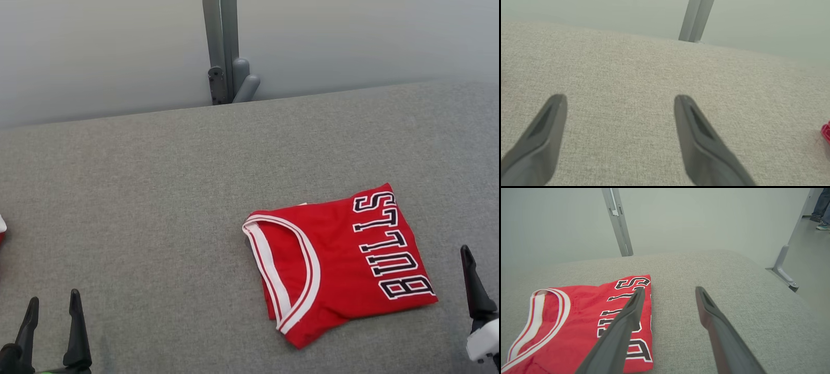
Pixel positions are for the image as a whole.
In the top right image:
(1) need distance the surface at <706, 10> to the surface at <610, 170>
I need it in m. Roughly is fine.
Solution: 0.66 m
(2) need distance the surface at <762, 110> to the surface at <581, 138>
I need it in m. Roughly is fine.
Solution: 0.21 m
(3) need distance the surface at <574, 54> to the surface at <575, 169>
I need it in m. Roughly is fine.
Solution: 0.18 m
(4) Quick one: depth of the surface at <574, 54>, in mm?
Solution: About 342 mm from the camera.
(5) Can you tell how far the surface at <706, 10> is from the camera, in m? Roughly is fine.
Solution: Its depth is about 0.78 m.
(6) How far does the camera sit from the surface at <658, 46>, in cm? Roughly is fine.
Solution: It's about 43 cm away.
